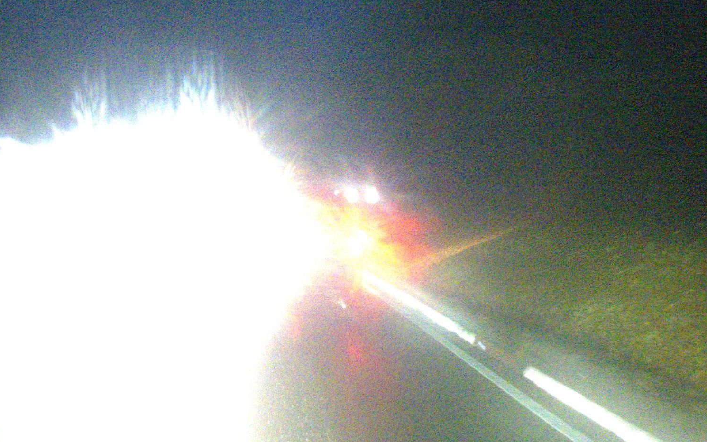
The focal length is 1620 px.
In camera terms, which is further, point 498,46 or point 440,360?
point 498,46

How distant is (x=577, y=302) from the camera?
2131cm

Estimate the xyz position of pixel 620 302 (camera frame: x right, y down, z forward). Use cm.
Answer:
(315, 95, 1917)

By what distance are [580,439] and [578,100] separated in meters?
27.4

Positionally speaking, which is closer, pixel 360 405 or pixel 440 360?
pixel 360 405

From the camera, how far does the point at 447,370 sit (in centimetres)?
1573

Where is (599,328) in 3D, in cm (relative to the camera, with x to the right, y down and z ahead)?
(280, 122, 1855)

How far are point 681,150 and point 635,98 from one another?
3.72m

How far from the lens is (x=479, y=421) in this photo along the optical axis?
1171 cm

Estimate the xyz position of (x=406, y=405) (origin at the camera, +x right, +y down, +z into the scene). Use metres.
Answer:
(0.40, 1.39, 12.36)

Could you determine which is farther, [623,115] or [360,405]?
[623,115]

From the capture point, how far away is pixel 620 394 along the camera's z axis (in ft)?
39.7

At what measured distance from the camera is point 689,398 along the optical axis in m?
12.5

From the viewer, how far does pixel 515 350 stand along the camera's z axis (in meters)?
16.8

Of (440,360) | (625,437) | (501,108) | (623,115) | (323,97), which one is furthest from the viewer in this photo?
(323,97)

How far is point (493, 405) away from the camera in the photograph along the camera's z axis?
12.8 meters

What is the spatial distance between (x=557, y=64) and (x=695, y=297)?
21559mm

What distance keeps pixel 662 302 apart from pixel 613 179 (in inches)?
635

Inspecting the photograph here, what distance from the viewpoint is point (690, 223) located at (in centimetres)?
2257

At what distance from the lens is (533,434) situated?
11448mm

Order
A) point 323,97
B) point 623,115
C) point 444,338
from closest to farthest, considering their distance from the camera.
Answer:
point 444,338 < point 623,115 < point 323,97

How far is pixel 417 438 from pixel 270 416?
50.7 inches

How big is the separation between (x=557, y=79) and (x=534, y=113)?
6987mm
